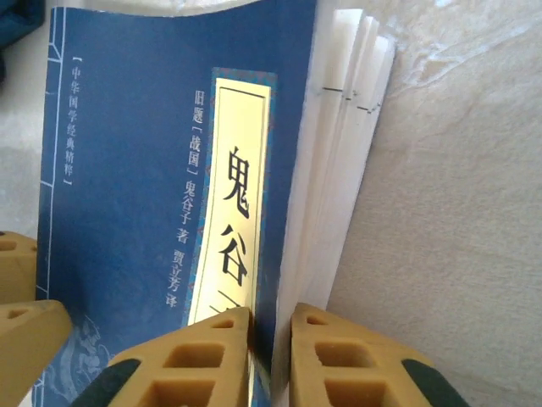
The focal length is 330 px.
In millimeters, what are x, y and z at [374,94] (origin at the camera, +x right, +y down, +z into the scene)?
(24, -25, 77)

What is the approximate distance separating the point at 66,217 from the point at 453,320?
0.459 ft

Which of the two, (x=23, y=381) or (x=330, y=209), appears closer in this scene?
(x=330, y=209)

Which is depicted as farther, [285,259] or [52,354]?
[52,354]

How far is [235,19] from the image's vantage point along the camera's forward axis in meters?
0.08

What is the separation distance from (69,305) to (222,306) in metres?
0.09

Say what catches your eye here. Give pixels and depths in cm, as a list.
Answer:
- yellow label (222,203): 9.4 cm

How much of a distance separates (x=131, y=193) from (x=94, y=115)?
1.27 inches

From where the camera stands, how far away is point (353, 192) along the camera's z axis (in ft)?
0.27

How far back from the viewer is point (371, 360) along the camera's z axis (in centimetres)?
6.7

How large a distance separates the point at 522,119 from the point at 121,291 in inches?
5.17

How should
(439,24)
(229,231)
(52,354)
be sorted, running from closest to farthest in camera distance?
1. (439,24)
2. (229,231)
3. (52,354)

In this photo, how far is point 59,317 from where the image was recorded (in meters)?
0.13

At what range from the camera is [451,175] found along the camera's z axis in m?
0.07

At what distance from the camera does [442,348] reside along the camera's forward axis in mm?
79

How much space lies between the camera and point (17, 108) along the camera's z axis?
0.18 meters

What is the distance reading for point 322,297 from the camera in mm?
91

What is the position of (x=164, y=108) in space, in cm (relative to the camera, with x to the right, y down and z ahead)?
(-3.3, -2.9, 10.4)
